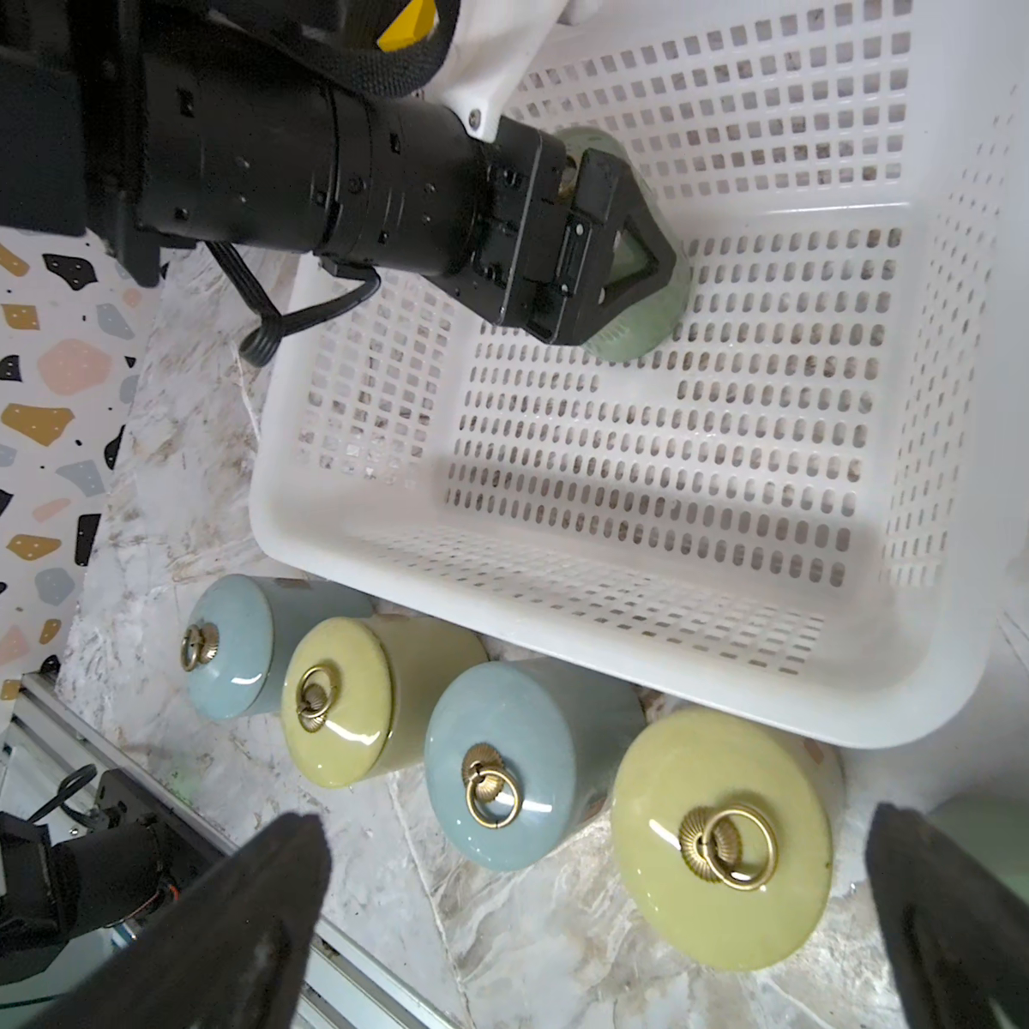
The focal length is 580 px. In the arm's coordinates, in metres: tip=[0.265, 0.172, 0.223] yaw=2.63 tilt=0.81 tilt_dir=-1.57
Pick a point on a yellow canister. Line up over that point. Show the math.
Yellow canister: pixel (724, 791)
Where the gripper would land: (761, 744)
Error right in the picture ≈ -0.013 m
Error up in the picture ≈ -0.015 m
Picture right, in the arm's axes = (cos(yaw), sin(yaw)) = (cos(2.63), sin(2.63)) = (-0.872, 0.490)
Picture up, in the arm's axes = (-sin(yaw), cos(yaw)) = (-0.490, -0.872)
Move = error right × picture right + error up × picture up = -0.013 × (-0.872, 0.490) + (-0.015) × (-0.490, -0.872) = (0.019, 0.007) m
Goal = tip + move = (0.265, 0.172) + (0.019, 0.007) = (0.284, 0.179) m
Length of the move = √(0.019² + 0.007²) = 0.02025 m
Lined up before moving (within 0.02 m)? 0.02025 ≥ 0.02, so no
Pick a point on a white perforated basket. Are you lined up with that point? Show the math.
White perforated basket: pixel (735, 520)
Where the gripper would land: (761, 744)
Error right in the picture ≈ -0.026 m
Error up in the picture ≈ 0.091 m
Picture right, in the arm's axes = (cos(yaw), sin(yaw)) = (cos(2.63), sin(2.63)) = (-0.872, 0.490)
Picture up, in the arm's axes = (-sin(yaw), cos(yaw)) = (-0.490, -0.872)
Move = error right × picture right + error up × picture up = -0.026 × (-0.872, 0.490) + 0.091 × (-0.490, -0.872) = (-0.022, -0.092) m
Goal = tip + move = (0.265, 0.172) + (-0.022, -0.092) = (0.243, 0.080) m
Length of the move = √((-0.022)² + (-0.092)²) = 0.095 m
Lined up (within 0.02 m)? 0.095 ≥ 0.02, so no
